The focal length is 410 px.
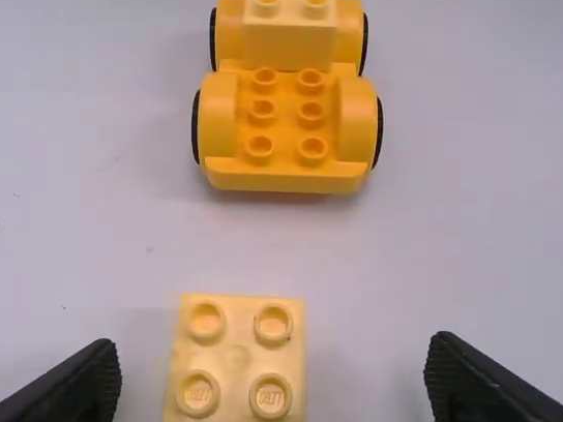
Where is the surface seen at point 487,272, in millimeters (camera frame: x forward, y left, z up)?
(133, -67, -20)

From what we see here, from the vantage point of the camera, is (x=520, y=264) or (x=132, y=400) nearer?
(x=132, y=400)

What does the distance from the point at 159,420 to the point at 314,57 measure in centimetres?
12.4

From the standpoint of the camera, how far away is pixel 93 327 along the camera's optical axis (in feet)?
0.385

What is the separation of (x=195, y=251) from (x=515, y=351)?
0.335 ft

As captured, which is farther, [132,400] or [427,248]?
[427,248]

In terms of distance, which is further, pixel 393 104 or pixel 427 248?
pixel 393 104

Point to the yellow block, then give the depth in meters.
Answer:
[234, 383], 0.091 meters

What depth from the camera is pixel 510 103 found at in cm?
17.6

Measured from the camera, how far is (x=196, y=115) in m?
0.129

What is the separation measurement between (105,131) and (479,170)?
147 mm

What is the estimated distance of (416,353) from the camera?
4.64 inches

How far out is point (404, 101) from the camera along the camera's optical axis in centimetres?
17.4

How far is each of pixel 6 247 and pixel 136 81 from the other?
0.283 ft

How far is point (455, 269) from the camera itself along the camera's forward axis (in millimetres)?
133

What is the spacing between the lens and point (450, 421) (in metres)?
0.084

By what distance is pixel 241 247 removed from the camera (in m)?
0.134

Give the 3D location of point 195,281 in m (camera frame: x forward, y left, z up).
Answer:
(0.126, 0.027, -0.022)
